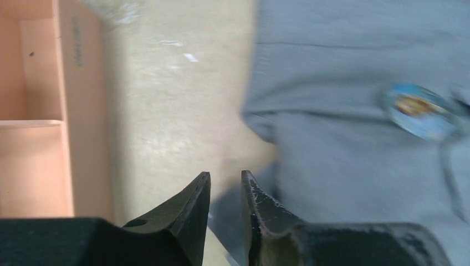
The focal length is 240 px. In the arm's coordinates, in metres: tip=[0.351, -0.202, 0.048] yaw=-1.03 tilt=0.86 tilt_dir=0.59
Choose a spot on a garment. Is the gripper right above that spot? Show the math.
Garment: at (358, 173)
Going straight down, the gripper lands at: (229, 170)
Gap right in the picture ≈ 0.087 m
Gap up in the picture ≈ 0.000 m
Picture right, in the arm's axes = (cos(yaw), sin(yaw)) = (cos(-1.03), sin(-1.03)) = (0.515, -0.857)
Picture up, in the arm's axes = (-sin(yaw), cos(yaw)) = (0.857, 0.515)
Move = gap right × picture right + gap up × picture up = 0.087 × (0.515, -0.857) + 0.000 × (0.857, 0.515) = (0.045, -0.075) m
New position = tip + move = (0.351, -0.202) + (0.045, -0.075) = (0.396, -0.277) m
Distance to move = √(0.045² + (-0.075)²) = 0.087 m
Lined up (within 0.02 m)? 0.087 ≥ 0.02, so no
